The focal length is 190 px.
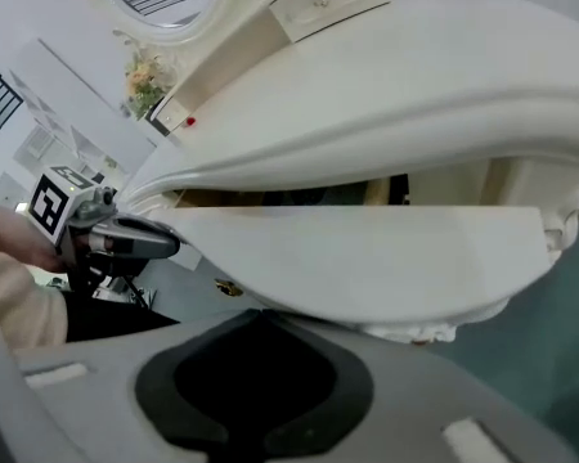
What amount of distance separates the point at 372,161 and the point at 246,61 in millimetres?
454

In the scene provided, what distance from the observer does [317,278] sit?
99 mm

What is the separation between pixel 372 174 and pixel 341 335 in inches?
2.76

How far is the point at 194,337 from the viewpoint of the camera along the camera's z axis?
0.233 feet

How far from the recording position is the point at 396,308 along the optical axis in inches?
2.92

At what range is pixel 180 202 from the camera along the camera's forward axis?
299 mm

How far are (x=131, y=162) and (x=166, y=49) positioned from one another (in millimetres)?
849

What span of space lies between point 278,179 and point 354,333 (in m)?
0.082

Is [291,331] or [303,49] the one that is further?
[303,49]

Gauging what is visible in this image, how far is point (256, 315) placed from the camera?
10.3 centimetres

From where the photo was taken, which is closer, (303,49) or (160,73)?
(303,49)

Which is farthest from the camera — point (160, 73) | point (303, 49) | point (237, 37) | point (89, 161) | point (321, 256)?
point (89, 161)

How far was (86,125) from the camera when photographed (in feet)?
2.144

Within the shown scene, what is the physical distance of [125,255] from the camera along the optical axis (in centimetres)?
17.4

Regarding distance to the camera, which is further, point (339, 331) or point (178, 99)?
point (178, 99)

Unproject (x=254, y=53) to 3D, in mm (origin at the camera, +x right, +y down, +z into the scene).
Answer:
(-62, -372, 308)

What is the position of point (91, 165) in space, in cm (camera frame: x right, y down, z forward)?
(-170.5, -55.5, 111.7)

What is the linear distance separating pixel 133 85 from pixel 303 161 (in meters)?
0.746

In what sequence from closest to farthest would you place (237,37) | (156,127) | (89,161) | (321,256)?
(321,256), (237,37), (156,127), (89,161)

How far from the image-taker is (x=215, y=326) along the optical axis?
0.086 m

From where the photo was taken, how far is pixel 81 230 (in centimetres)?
14.6

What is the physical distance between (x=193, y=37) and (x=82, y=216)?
52.4 centimetres

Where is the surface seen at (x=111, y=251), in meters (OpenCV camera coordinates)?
(-0.195, 0.027, 0.163)
